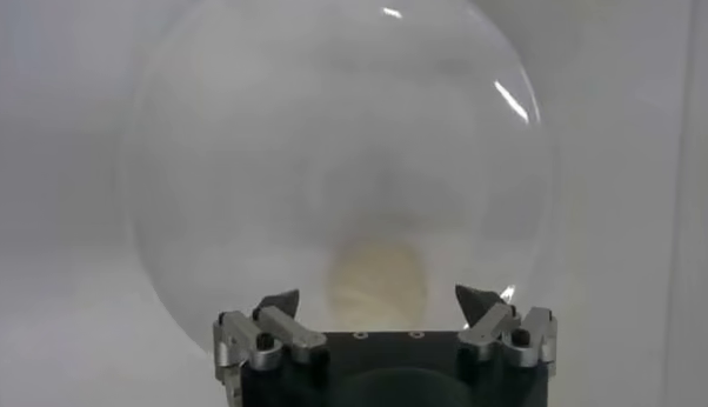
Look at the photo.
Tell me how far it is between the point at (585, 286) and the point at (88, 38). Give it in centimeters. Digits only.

44.5

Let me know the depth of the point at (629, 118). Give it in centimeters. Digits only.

36.3

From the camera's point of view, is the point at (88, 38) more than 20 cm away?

Yep.

